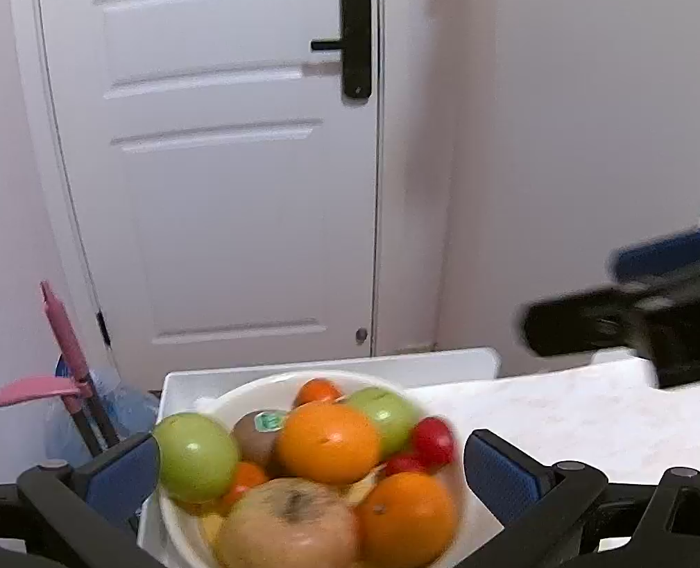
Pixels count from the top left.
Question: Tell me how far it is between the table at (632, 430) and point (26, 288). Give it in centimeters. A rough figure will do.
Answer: 113cm

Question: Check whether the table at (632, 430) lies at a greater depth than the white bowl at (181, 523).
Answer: yes

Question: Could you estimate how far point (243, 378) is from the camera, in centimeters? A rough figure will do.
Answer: 38cm

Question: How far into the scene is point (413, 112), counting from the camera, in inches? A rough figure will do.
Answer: 46in

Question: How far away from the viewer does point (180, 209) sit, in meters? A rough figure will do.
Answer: 1.20m

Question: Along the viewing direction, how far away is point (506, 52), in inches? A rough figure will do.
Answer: 35in

